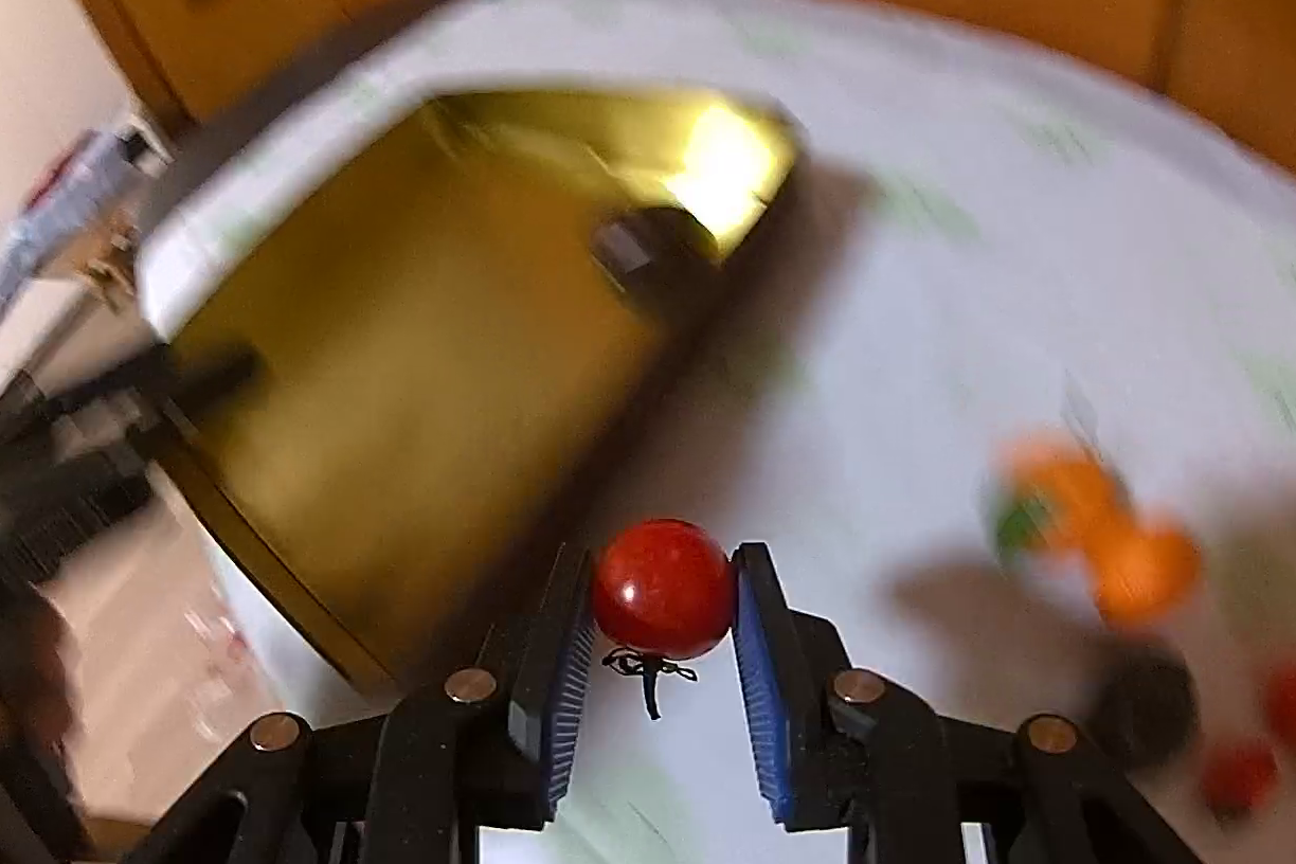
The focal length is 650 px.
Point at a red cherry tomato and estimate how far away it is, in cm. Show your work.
Location: (661, 577)
Endpoints: (652, 654), (678, 521)
Apparent size = √((678 - 652)² + (654 - 521)²) = 136 px
Real size ≈ 2.4 cm
Distance from the camera = focal length × real size / apparent size = 650 × 2.4 / 136 = 11.5 cm
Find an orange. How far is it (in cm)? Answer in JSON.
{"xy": [1143, 568], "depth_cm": 15.0}
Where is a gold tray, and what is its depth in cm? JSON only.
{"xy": [437, 324], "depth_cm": 31.1}
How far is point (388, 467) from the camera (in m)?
0.267
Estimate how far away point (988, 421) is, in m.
0.220
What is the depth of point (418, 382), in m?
0.291
